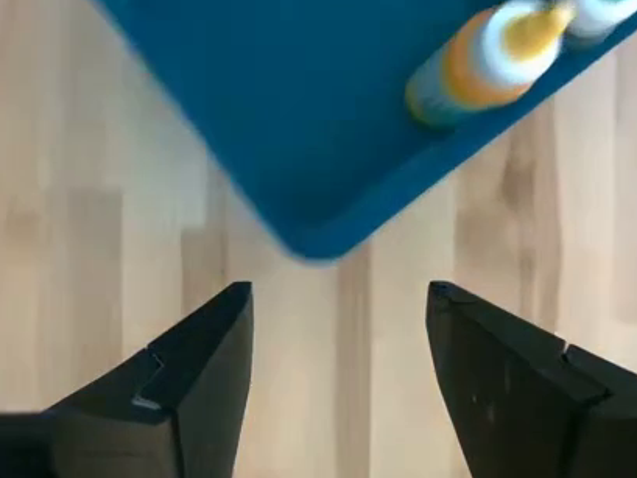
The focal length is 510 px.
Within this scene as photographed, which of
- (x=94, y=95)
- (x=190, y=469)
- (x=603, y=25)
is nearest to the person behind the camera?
(x=190, y=469)

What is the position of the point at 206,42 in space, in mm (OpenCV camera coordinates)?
(-58, -101, 258)

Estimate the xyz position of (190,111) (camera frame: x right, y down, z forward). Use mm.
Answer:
(-66, -66, 259)

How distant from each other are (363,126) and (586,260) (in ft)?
0.46

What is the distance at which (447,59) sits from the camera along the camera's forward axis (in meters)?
0.20

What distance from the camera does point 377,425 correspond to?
10.80 inches

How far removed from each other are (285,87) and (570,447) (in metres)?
0.23

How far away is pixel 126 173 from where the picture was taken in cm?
25.9

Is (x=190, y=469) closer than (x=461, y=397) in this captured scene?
Yes

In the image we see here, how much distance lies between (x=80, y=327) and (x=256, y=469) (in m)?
0.12

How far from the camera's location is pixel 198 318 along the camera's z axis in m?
0.09

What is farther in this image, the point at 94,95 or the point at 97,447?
the point at 94,95

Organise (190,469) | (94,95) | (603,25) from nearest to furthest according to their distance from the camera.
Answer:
(190,469) < (603,25) < (94,95)

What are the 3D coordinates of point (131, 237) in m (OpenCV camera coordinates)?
(-0.097, -0.001, 0.261)

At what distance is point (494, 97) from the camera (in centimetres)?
18.5

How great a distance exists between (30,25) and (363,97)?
17.5cm

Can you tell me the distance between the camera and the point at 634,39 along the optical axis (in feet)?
0.90

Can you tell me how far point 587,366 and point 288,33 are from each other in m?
0.23

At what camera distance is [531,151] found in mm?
273

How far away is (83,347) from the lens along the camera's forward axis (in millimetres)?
262

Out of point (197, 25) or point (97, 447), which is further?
point (197, 25)

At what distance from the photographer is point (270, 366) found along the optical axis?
0.27 meters

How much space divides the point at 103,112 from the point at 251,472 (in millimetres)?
204
